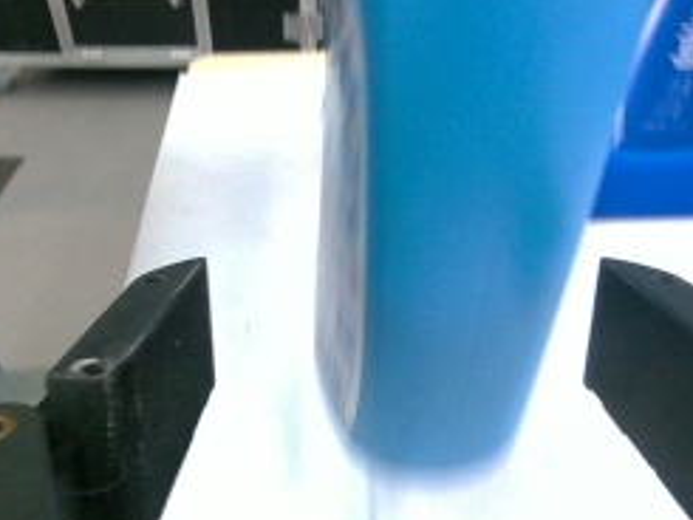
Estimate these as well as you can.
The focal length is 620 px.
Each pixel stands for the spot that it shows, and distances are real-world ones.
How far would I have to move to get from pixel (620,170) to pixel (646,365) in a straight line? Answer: Around 25.6 cm, point to point.
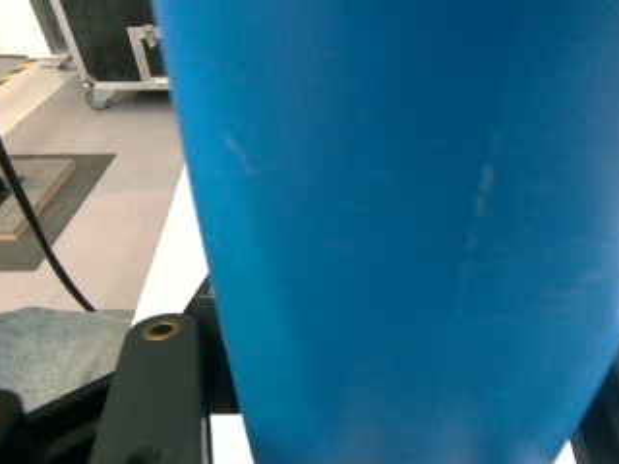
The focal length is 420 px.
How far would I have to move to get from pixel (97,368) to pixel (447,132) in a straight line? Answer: Around 34.0 cm, point to point.
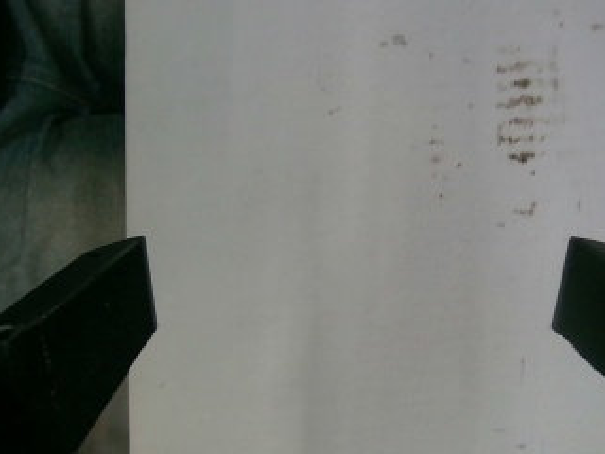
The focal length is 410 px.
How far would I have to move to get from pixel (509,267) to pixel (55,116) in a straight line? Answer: Around 38.1 cm, point to point.
